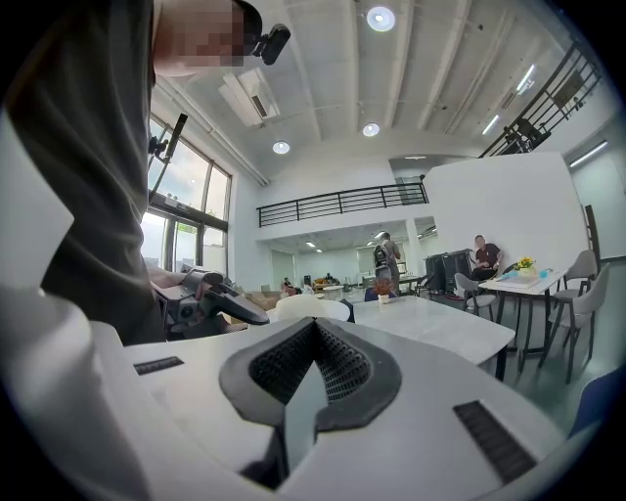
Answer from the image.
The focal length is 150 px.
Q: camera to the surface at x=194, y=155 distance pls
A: 2973 millimeters
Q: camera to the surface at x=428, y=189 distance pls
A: 3946 millimeters
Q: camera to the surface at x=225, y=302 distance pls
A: 192 millimeters
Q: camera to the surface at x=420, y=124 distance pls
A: 4091 millimeters
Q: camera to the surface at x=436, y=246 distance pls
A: 5504 millimeters
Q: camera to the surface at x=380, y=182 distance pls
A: 4616 millimeters
